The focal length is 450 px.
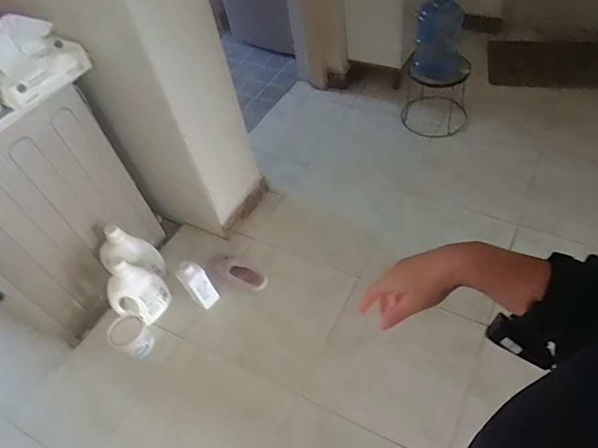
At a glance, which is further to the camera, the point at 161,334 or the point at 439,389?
the point at 161,334

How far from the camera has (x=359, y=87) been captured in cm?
243.0

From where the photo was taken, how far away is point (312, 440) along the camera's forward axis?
1.387 m

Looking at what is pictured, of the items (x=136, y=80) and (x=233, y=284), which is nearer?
(x=136, y=80)

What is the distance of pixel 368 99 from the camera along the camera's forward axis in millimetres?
2287

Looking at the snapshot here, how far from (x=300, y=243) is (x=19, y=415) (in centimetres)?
116.3

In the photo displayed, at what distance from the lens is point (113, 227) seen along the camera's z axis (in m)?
1.649

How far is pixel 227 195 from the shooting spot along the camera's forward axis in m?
1.797

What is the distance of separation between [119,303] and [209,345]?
348 mm

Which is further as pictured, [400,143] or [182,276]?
[400,143]

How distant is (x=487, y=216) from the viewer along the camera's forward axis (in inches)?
71.68

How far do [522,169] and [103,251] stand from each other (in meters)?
1.714

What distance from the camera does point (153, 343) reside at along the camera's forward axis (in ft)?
5.421

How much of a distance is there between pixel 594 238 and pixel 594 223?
62 millimetres

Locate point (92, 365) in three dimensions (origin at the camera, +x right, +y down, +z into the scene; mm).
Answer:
(-752, 516, 1691)

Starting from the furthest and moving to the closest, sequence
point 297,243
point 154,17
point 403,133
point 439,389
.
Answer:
point 403,133, point 297,243, point 439,389, point 154,17

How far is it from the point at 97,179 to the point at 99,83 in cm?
32.1

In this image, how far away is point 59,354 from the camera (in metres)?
1.757

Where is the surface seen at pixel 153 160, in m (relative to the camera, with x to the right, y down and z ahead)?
(-0.543, -0.240, 1.724)

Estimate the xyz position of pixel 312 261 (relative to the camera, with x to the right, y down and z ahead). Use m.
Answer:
(0.056, 0.149, 1.771)

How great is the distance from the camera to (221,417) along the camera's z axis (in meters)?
1.463

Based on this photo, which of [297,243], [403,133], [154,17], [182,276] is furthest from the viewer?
[403,133]

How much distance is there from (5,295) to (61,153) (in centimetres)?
49.0
